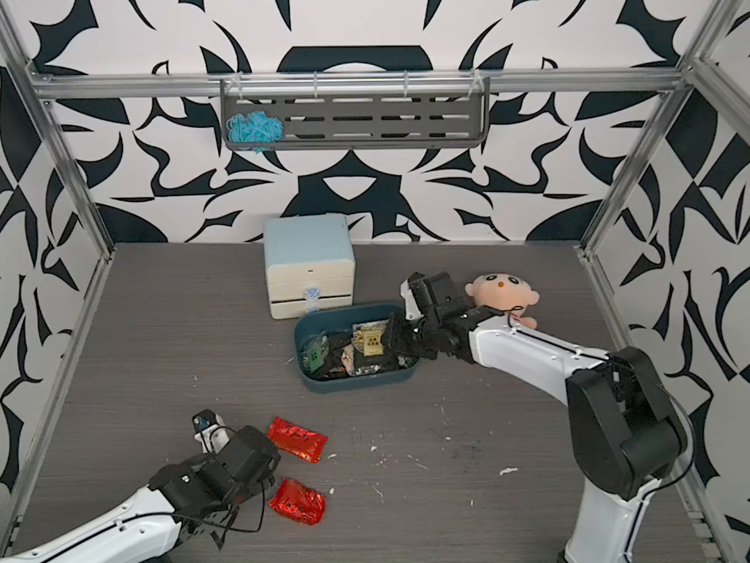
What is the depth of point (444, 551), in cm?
80.9
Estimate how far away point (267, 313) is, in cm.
107.0
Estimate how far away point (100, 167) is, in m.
1.102
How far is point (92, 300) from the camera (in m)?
1.184
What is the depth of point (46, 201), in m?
1.029
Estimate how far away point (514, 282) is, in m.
1.045
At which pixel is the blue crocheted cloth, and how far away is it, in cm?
(256, 129), 92.5 cm
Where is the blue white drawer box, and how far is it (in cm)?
(311, 262), 98.4 cm
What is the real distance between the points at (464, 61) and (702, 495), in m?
0.884
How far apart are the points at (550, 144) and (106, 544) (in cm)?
104.9
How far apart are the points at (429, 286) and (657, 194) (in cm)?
60.5
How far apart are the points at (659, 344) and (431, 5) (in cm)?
77.8
